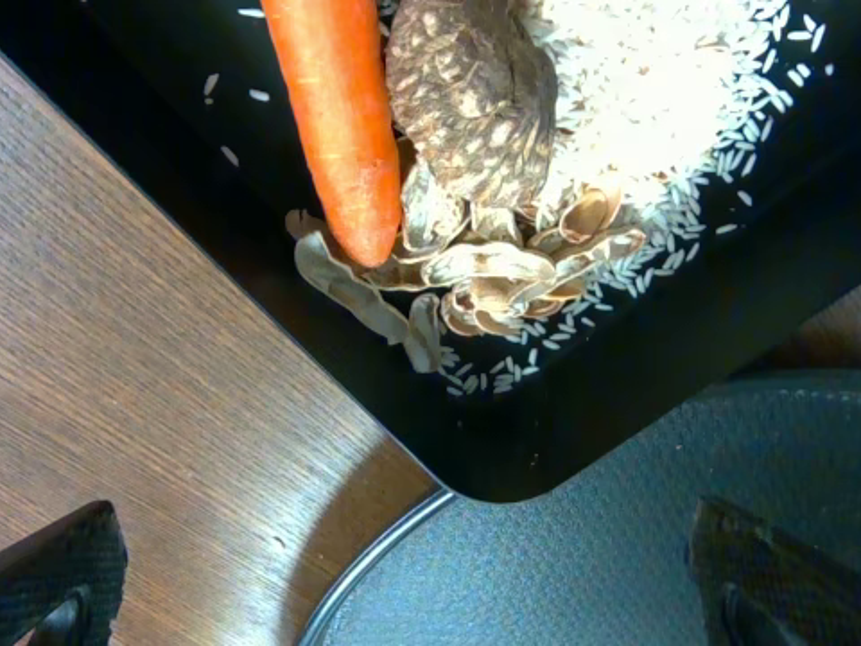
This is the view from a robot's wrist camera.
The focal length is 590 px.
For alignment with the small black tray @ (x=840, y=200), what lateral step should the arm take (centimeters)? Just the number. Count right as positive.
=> 12
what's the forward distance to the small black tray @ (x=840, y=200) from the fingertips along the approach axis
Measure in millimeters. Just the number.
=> 94
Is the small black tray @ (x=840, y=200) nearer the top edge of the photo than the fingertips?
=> yes
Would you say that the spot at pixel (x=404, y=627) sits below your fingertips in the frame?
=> yes
